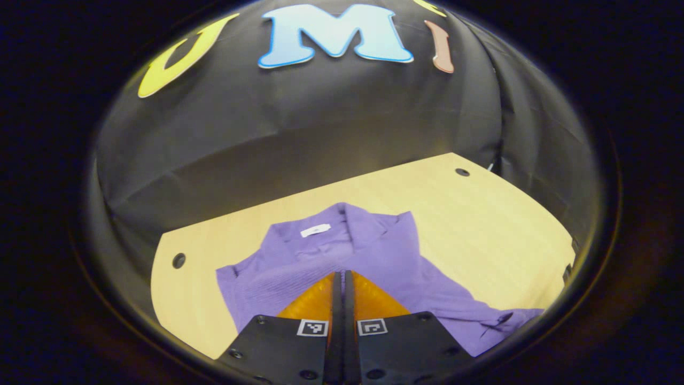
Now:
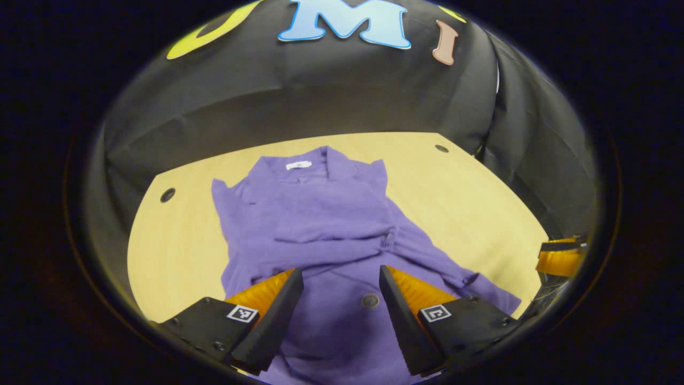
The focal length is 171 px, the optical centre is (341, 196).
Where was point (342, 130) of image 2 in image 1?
[355, 170]
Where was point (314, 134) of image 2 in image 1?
[326, 181]
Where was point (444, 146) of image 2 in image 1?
[464, 168]
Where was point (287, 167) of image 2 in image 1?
[303, 234]
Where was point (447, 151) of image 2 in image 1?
[467, 173]
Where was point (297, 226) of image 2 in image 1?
hidden
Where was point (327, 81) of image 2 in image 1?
[328, 117]
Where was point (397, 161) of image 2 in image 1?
[420, 199]
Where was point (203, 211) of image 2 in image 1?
[221, 288]
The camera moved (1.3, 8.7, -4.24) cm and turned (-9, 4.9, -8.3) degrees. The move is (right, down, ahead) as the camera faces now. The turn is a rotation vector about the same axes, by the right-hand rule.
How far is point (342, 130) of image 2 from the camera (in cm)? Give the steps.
Same point in image 1: (355, 170)
Lens distortion: too large to triangulate
Depth by eye: about 51.8 cm
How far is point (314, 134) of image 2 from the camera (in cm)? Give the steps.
Same point in image 1: (326, 181)
Lens distortion: too large to triangulate
Depth by eye: about 50.0 cm
